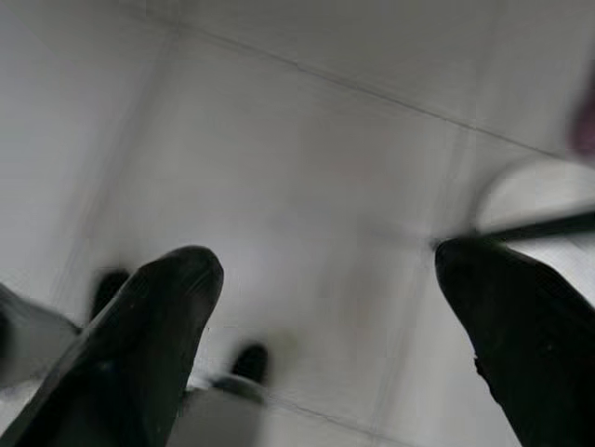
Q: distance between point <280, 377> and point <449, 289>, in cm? 55.4
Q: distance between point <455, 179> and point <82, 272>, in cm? 65.4
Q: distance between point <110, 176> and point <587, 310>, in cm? 70.6
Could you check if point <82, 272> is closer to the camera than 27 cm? no
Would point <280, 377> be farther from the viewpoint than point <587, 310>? yes
